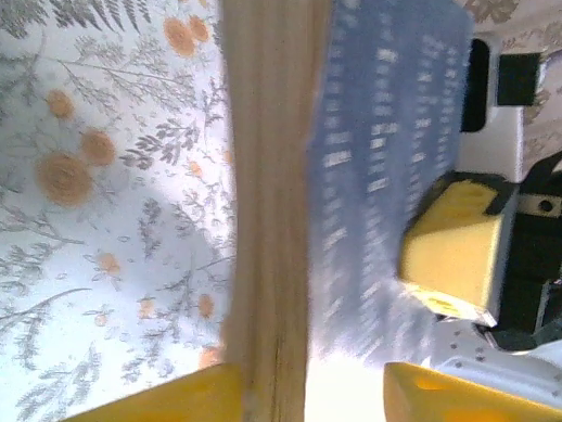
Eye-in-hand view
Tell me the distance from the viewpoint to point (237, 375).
88 mm.
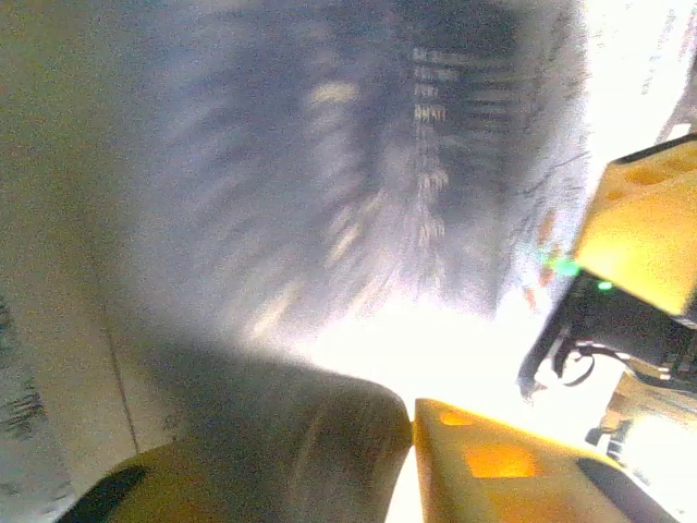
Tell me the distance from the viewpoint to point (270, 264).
99 mm.
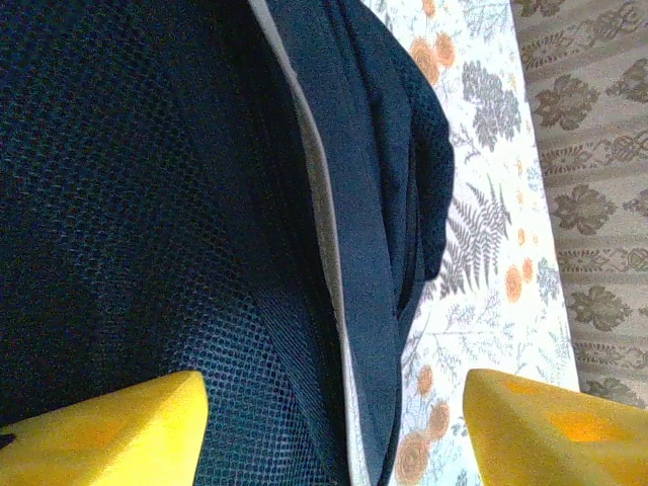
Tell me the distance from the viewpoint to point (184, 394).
82 mm.
